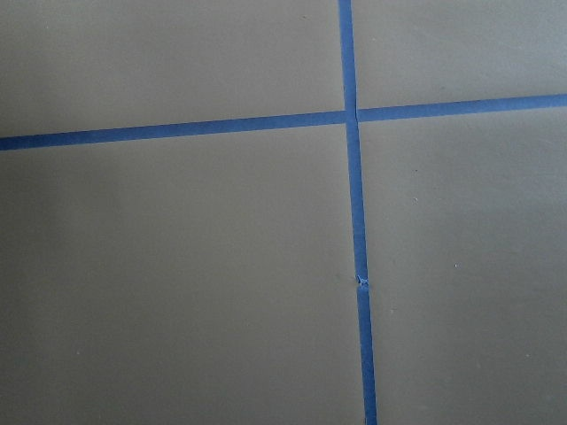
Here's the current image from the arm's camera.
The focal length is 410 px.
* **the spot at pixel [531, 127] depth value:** 33.1 centimetres
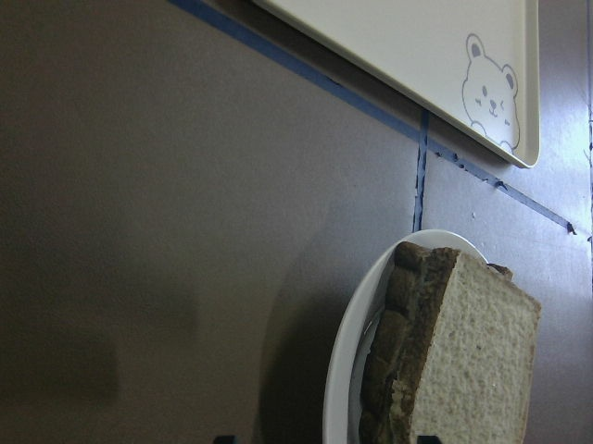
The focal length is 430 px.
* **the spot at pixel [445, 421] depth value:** 22.5 centimetres
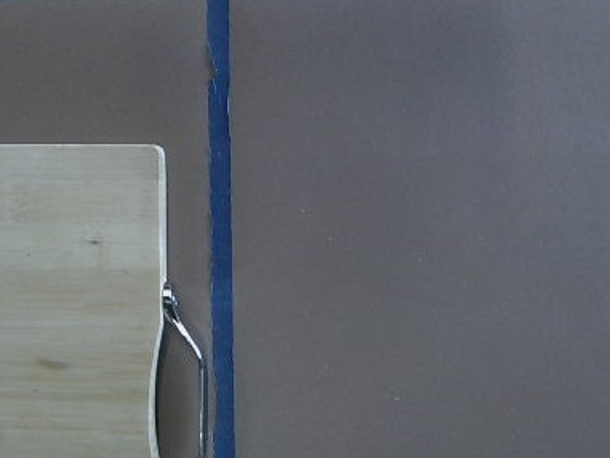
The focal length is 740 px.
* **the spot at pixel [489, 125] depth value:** 34.0 centimetres
